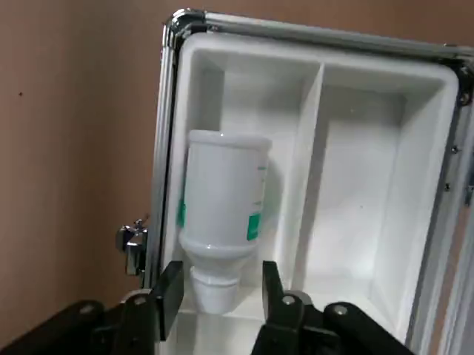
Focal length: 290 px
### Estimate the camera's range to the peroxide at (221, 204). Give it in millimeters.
143 millimeters

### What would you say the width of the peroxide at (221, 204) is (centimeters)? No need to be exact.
4 centimeters

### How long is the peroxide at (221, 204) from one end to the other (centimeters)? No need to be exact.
10 centimeters

